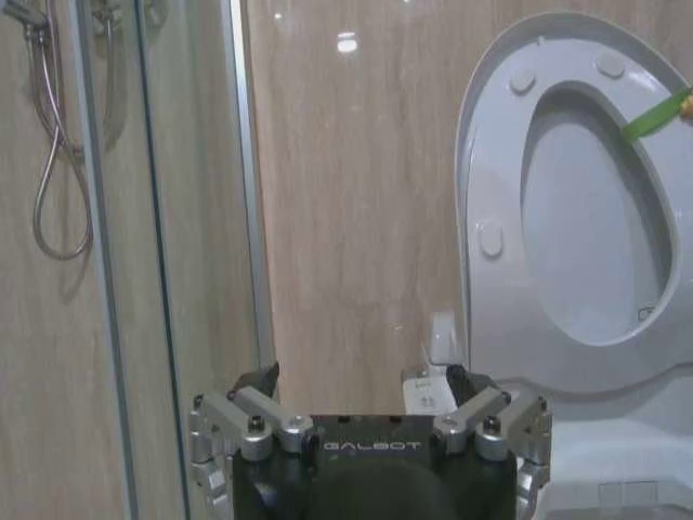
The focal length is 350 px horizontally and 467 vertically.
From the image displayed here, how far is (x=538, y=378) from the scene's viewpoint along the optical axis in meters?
0.469

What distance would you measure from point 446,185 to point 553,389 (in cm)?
45.2

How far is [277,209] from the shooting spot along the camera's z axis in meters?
0.854

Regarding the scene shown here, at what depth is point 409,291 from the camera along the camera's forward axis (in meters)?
0.832

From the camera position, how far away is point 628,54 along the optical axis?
0.554 metres

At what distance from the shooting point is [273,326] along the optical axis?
850 mm

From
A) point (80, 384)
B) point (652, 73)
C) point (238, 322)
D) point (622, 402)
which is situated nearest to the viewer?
point (622, 402)

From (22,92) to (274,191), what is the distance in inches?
27.25

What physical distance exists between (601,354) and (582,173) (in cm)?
22.8

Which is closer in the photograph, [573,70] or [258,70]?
[573,70]

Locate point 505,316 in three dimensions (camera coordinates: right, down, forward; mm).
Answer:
(216, 56, 477)

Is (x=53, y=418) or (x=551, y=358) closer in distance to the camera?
(x=551, y=358)

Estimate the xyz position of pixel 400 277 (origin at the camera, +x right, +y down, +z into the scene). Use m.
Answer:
(0.123, 0.027, 0.833)

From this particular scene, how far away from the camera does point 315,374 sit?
2.749ft

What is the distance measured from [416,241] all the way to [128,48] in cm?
61.2

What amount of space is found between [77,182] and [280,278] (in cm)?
57.1

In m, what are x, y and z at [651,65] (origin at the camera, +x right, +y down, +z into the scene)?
(0.475, -0.231, 0.541)

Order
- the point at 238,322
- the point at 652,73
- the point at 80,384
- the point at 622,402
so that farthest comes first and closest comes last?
the point at 80,384 > the point at 238,322 > the point at 652,73 > the point at 622,402

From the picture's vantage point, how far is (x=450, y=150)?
2.724ft

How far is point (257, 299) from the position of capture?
2.785ft

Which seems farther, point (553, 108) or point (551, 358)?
point (553, 108)

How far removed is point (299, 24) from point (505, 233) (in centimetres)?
63.1

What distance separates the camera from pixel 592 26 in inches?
22.76
